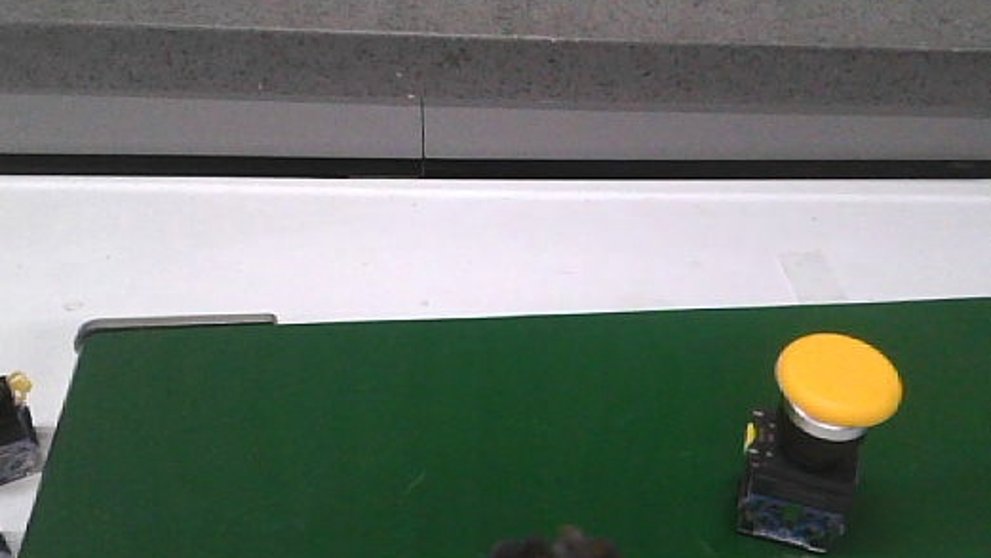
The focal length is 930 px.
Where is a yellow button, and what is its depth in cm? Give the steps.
Position in the image: (837, 378)
Edges: (778, 379), (900, 379)
Apparent size = 900 − 778 = 122 px
True size ≈ 3.9 cm
Distance from the camera = focal length × true size ÷ apparent size = 930 × 3.9 ÷ 122 = 29.7 cm
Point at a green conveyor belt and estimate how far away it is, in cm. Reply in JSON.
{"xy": [257, 486], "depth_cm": 33.6}
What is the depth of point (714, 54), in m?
0.537
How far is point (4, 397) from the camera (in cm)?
39.0
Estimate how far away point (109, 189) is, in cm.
55.5
